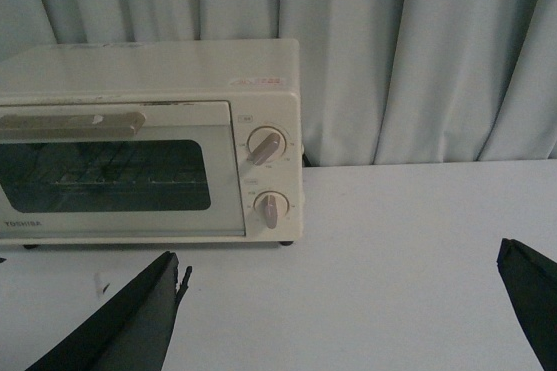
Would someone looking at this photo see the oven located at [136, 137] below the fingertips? no
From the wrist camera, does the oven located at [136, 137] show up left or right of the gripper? left
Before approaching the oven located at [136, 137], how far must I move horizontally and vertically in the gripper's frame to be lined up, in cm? left 15.6; down 9.7
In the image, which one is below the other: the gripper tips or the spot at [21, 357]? the spot at [21, 357]
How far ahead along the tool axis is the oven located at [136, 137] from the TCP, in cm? 26.6
